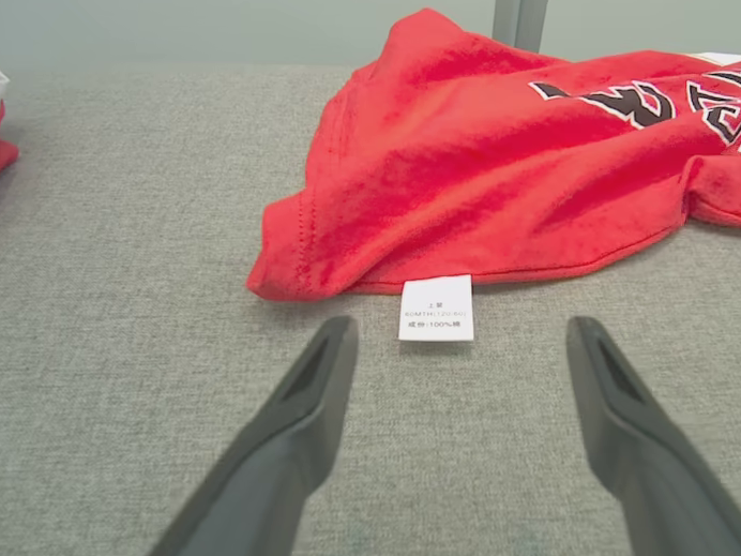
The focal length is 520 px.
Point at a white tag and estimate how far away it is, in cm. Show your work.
Pixel: (434, 311)
Endpoints: (400, 310), (471, 307)
Size in pixels = sqrt((471 - 400)^2 + (310 - 307)^2) = 71 px
Real size ≈ 2.5 cm
Distance = focal length * real size / size in pixels = 520 * 2.5 / 71 = 18.3 cm
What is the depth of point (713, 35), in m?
0.717
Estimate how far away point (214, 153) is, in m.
0.270
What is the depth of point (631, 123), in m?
0.274
